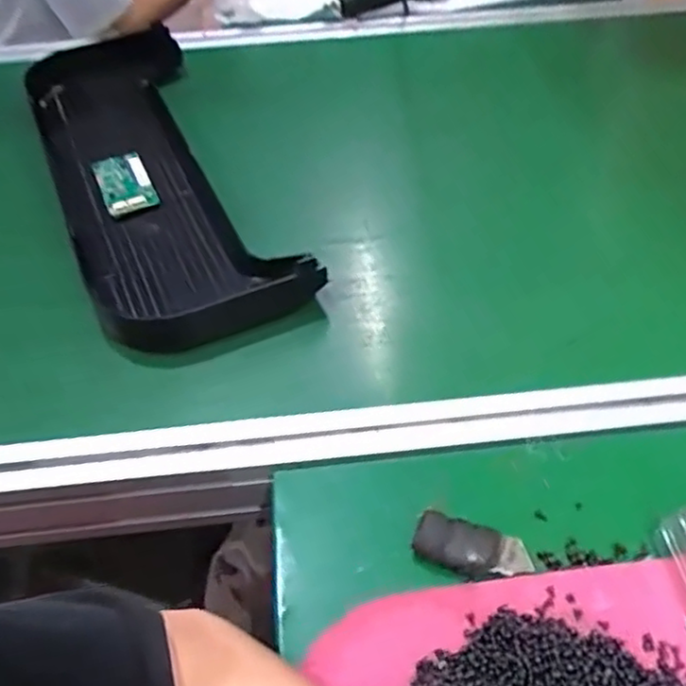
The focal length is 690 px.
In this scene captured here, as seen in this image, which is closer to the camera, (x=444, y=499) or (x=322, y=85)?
(x=444, y=499)

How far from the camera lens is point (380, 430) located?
0.523m

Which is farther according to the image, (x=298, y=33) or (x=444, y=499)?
(x=298, y=33)

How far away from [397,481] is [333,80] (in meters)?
0.664

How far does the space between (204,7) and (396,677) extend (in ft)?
2.995

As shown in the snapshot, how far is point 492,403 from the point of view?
527 millimetres

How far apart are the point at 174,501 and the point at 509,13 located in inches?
30.74

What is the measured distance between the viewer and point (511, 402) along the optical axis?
52.8 centimetres

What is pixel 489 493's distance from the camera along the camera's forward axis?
468 mm

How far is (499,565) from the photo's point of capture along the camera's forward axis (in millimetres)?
432

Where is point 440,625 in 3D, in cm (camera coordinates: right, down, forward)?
(5.8, 16.6, 40.8)

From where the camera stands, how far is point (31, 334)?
61.1 cm

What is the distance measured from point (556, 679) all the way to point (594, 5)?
882mm

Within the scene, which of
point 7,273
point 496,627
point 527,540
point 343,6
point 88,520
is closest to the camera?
point 496,627

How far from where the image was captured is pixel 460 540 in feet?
1.435

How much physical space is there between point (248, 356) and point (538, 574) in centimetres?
27.8

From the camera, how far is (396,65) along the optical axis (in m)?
0.932

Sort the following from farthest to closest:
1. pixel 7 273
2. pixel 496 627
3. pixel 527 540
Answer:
pixel 7 273
pixel 527 540
pixel 496 627

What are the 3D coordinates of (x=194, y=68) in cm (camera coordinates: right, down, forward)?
(-18.7, -34.6, 87.3)

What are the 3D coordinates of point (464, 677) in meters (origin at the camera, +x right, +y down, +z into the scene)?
(0.068, 0.186, 0.386)

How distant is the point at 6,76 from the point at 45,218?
0.952 ft

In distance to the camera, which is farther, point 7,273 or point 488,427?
point 7,273

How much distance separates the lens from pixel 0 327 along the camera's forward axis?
0.613m
